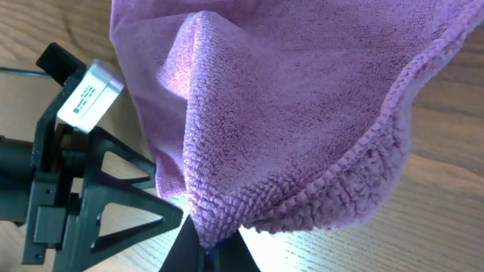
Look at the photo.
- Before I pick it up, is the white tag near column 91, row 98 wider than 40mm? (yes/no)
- No.
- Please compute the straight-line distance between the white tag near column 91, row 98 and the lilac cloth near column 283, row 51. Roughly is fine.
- 132mm.
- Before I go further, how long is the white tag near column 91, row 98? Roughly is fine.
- 44mm.
